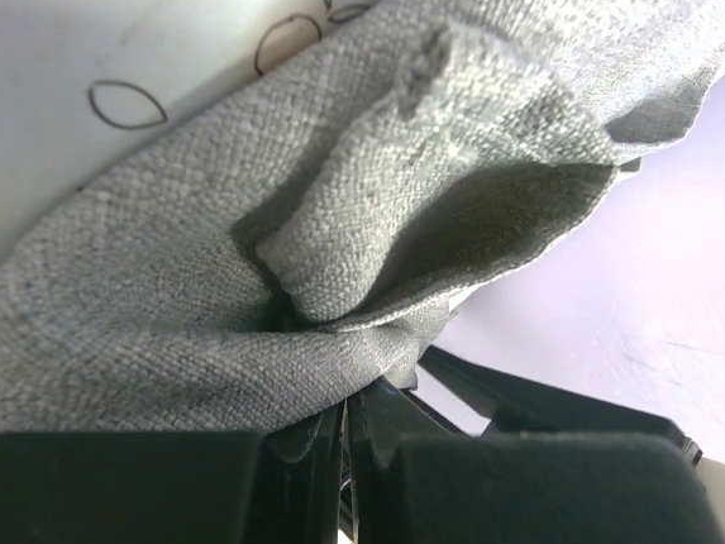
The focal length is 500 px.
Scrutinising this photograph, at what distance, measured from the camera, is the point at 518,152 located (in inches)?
2.99

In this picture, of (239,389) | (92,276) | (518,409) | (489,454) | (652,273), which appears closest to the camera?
(489,454)

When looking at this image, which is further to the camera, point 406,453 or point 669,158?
point 669,158

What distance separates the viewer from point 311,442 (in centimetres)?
7.2

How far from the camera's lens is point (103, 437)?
32 mm

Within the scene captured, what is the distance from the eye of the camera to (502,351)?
0.699 m

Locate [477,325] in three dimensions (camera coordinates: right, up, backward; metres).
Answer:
(0.164, -0.077, -0.710)

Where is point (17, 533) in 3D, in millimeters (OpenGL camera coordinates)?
(-21, -16, -28)

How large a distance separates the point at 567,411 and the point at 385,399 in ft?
0.440

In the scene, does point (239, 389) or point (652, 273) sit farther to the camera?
point (652, 273)

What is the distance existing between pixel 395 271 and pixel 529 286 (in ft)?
1.921

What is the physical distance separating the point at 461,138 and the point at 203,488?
0.176ft

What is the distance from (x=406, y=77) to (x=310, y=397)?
0.189 feet

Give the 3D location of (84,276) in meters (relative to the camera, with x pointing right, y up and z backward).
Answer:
(-0.031, 0.000, -0.055)

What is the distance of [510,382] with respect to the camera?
0.211 m

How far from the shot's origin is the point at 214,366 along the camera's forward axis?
0.247ft

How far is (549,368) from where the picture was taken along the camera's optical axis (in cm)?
66.3

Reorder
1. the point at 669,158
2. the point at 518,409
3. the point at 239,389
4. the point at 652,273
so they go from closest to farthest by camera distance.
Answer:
1. the point at 239,389
2. the point at 518,409
3. the point at 669,158
4. the point at 652,273

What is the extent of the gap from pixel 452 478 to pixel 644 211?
1.972 ft

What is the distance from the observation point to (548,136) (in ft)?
0.237

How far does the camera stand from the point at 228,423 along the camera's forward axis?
0.260 ft

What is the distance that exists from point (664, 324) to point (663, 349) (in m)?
0.031
